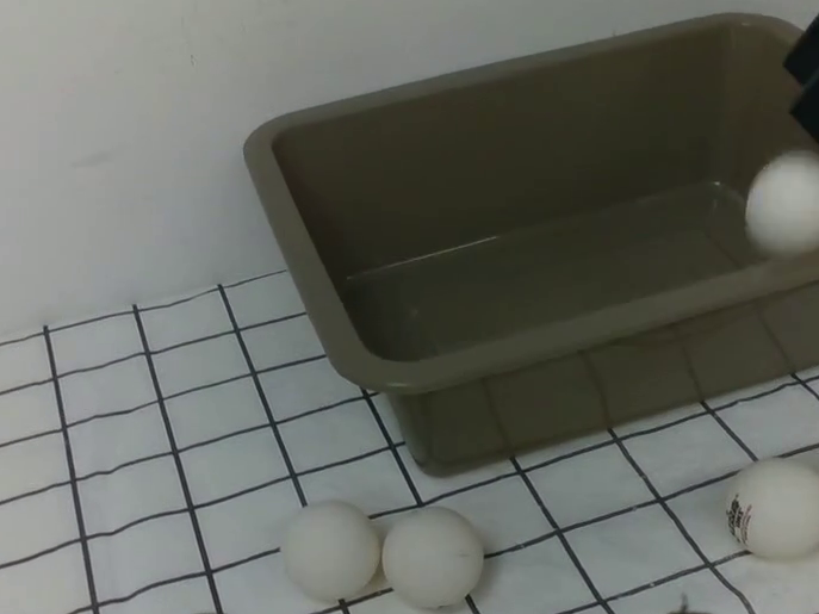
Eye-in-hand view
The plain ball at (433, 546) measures 1.6 in across.
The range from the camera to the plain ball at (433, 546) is 16.4 in.
